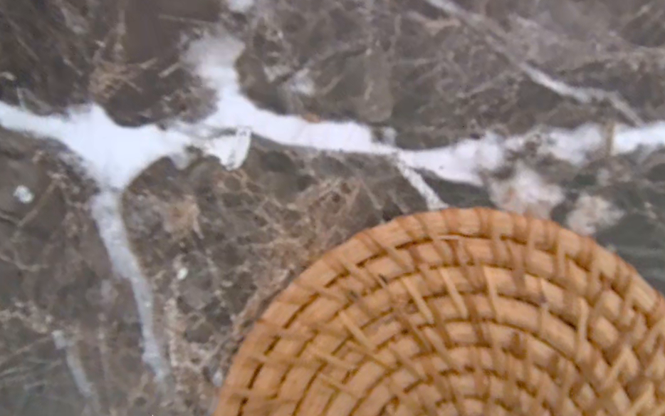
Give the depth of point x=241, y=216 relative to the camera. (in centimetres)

10.0 cm

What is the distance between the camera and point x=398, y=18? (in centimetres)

9.7 cm

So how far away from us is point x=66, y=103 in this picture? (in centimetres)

10.2 cm

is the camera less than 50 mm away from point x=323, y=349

no

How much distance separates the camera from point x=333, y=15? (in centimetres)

9.8 cm

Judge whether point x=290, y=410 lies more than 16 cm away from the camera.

no

